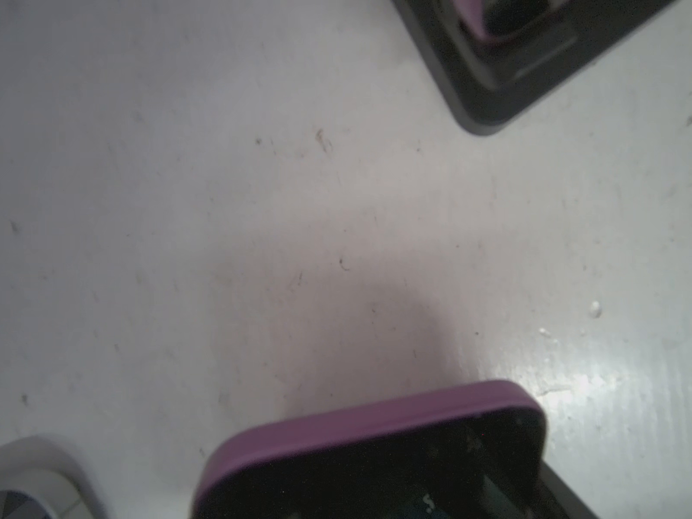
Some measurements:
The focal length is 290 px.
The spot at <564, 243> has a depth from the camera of eight centimetres.
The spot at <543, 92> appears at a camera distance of seven centimetres.
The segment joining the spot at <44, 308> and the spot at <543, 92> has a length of sixteen centimetres.
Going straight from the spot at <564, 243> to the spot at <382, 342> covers six centimetres.
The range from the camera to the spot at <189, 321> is ten centimetres.
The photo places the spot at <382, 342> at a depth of nine centimetres.
